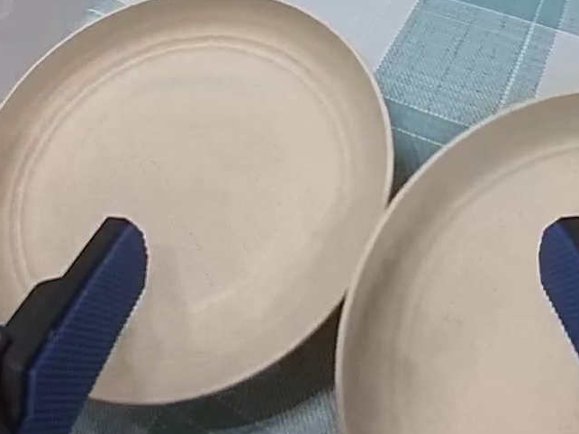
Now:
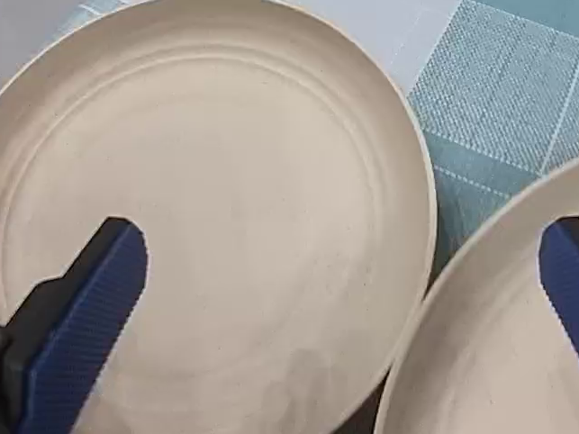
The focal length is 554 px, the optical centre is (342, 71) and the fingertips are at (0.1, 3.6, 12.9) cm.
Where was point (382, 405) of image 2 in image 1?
[342, 328]
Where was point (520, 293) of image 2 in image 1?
[468, 230]
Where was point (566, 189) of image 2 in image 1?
[507, 134]
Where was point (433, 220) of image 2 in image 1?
[390, 170]
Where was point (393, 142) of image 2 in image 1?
[360, 108]
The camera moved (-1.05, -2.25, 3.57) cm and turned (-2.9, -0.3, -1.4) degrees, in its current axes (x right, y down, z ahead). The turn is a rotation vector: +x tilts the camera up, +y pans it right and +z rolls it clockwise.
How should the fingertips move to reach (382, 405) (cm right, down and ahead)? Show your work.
In image 1: (342, 328)
Lens distortion: too large to triangulate
Depth by eye ≈ 12.3 cm
Right of the camera ≈ 1.0 cm
Down from the camera ≈ 8.6 cm
From the fingertips = (right, down, depth) − fingertips = (1.0, 8.6, 12.3) − (0.1, 3.6, 12.9) = (0.9, 5.0, -0.6) cm
Would closing now pinch that exact spot? no
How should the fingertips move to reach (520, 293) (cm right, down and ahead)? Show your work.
In image 1: (468, 230)
Lens distortion: too large to triangulate
Depth by eye ≈ 15.8 cm
Right of the camera ≈ 5.6 cm
Down from the camera ≈ 7.0 cm
From the fingertips = (right, down, depth) − fingertips = (5.6, 7.0, 15.8) − (0.1, 3.6, 12.9) = (5.5, 3.4, 2.9) cm
Would closing now pinch that exact spot? no
